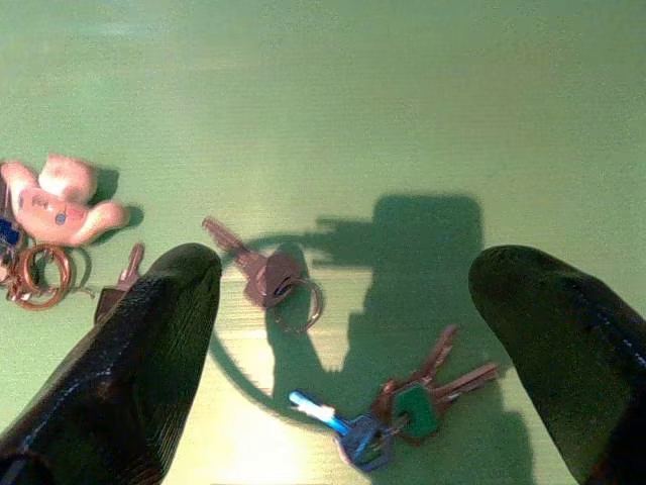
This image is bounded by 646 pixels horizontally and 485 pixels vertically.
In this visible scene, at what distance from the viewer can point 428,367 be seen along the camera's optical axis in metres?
0.15

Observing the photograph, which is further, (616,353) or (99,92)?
(99,92)

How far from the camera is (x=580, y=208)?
0.533 ft

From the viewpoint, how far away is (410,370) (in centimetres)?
14.7

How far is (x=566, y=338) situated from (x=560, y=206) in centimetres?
11.0

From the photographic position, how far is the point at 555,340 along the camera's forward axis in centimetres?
7.4

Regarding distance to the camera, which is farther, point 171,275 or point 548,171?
point 548,171

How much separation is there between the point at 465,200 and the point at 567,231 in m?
0.04

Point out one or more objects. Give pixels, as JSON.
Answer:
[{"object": "ring", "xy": [320, 300]}]

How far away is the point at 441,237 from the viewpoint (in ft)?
0.53

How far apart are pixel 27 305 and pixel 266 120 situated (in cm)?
11.8

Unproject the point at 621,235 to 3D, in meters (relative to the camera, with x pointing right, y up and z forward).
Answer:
(0.116, 0.001, 0.159)

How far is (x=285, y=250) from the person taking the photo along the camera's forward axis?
161mm

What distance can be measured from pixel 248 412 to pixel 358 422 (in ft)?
0.13

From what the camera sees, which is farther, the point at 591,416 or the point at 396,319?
the point at 396,319

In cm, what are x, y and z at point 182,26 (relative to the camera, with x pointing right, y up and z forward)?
(-6.5, 9.8, 19.1)

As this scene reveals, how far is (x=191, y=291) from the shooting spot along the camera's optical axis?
0.08 m

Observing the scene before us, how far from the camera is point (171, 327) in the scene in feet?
0.23
